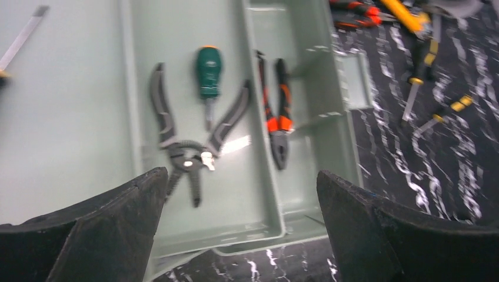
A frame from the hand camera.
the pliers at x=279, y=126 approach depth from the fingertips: 220 mm
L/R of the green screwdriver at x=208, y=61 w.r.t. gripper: left
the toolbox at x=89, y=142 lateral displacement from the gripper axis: 139 mm left
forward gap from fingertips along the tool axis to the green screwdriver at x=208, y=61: 177 mm
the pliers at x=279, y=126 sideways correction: 62 mm right
